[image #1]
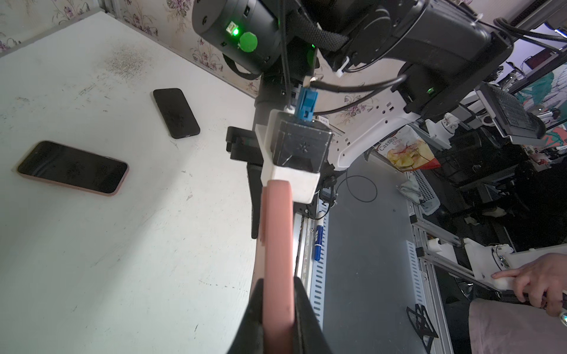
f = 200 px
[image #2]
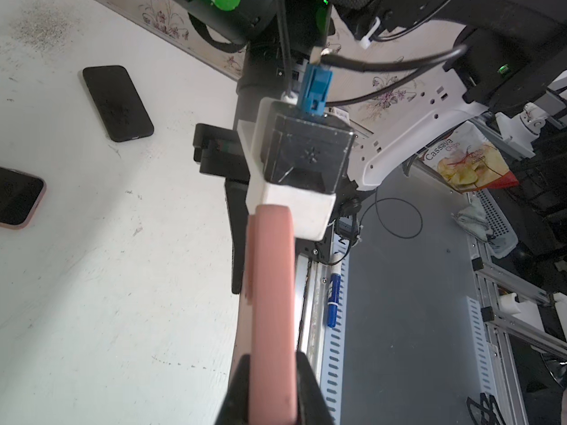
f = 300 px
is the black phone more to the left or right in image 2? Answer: Left
